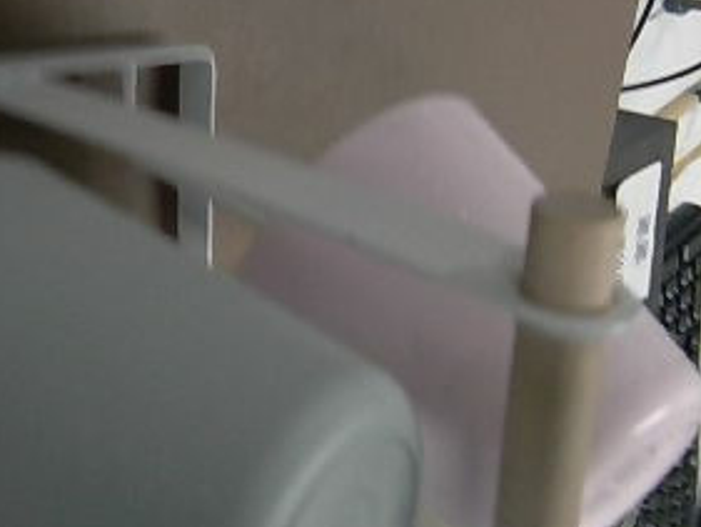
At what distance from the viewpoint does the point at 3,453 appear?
0.160 m

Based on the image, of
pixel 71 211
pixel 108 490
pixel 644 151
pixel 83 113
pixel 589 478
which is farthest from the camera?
pixel 644 151

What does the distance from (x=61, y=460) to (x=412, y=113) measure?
12.3 cm

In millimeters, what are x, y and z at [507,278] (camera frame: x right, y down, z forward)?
(23, 2, 176)

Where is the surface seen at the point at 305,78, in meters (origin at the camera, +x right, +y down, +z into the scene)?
(-0.014, -0.058, 0.363)

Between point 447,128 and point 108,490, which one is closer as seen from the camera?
point 108,490

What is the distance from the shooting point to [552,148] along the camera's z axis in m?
0.480

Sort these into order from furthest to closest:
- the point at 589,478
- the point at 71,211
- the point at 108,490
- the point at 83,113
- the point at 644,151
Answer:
1. the point at 644,151
2. the point at 83,113
3. the point at 589,478
4. the point at 71,211
5. the point at 108,490

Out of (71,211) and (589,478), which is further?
(589,478)

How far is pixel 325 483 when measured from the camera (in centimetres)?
16.0

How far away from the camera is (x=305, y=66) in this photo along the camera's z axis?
1.187ft

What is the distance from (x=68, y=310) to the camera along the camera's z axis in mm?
166

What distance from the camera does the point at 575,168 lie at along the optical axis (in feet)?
1.631

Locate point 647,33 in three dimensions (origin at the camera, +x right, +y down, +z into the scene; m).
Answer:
(0.178, -0.138, 0.709)

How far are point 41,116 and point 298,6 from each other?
12.6 cm

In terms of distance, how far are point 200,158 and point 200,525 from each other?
0.085 m

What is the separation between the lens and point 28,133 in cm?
29.1

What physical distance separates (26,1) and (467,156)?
0.392 ft

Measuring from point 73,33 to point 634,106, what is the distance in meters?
0.494

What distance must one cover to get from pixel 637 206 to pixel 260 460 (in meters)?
0.498

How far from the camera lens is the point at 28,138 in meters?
0.291

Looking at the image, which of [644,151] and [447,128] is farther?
[644,151]

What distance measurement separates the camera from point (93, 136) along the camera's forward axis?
0.235 m
